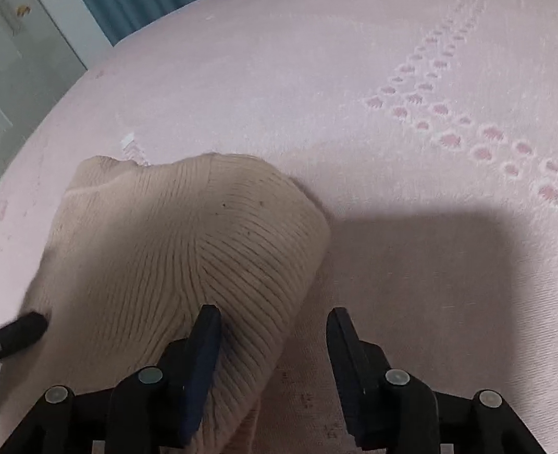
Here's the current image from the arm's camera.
Q1. How far does point (x=82, y=70) lie from the point of view of this shot? (in centimeters)
A1. 195.1 cm

Q2. i need the depth for the garment at pixel (x=184, y=244)
(in centimeters)
A2. 14.8 cm

Q3. How far away from the viewer does point (x=213, y=95) sit? (in centimeters)
A3. 35.4 cm

Q4. Can you estimate how far point (x=527, y=313) is from the garment at pixel (x=184, y=244)? (in centimeters)
A4. 17.1 cm

Q5. Which is further into the scene, point (x=379, y=98) or point (x=367, y=188)?
A5. Point (x=379, y=98)

